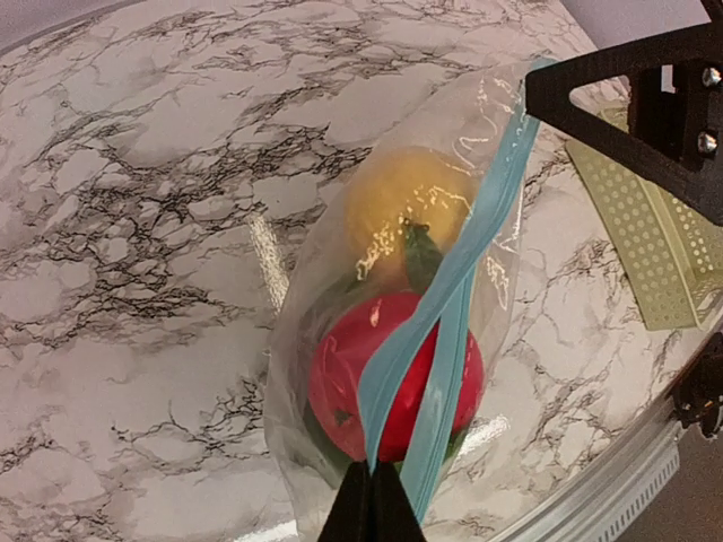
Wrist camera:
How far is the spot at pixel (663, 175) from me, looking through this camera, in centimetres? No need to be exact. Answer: roughly 9 centimetres
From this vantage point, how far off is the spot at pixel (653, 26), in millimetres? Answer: roughly 460 millimetres
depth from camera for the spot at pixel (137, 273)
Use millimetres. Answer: roughly 272 millimetres
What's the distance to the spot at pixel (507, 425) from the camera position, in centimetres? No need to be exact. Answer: roughly 32 centimetres
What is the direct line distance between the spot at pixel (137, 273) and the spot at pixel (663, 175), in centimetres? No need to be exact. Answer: roughly 34 centimetres
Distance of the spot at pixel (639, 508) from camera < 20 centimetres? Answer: no
